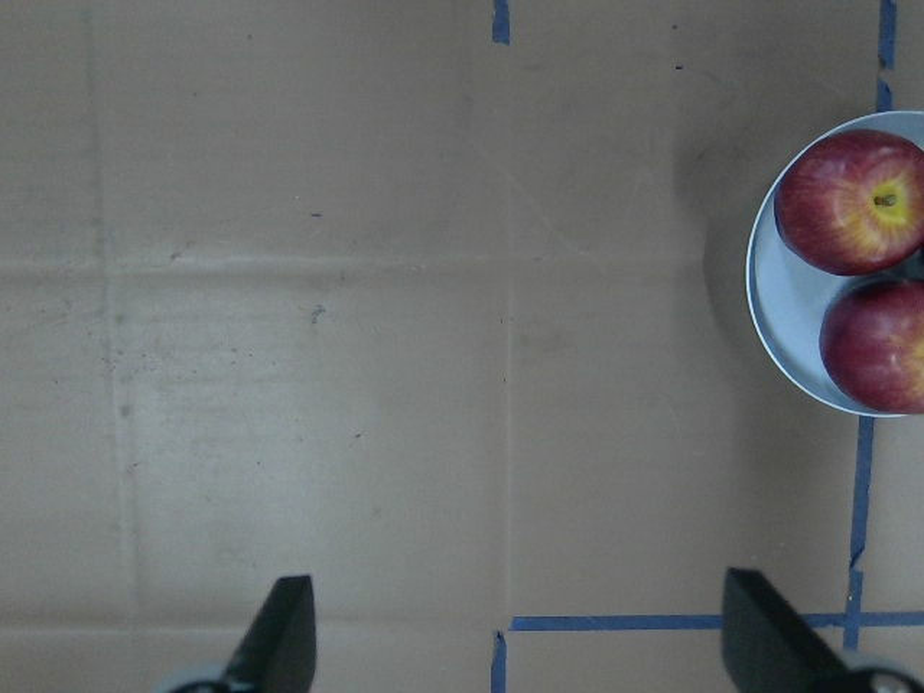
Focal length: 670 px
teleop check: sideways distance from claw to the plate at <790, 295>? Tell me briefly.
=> Probably 7.4 inches to the right.
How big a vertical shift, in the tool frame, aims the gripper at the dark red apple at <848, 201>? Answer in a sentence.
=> Jog 4.5 inches up.
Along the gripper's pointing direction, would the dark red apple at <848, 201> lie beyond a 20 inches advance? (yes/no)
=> no
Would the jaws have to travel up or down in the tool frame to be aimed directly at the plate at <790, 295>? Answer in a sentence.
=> It's up.
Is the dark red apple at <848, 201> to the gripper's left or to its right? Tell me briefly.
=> My answer: right.
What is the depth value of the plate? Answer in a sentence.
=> Its depth is about 16.3 inches.
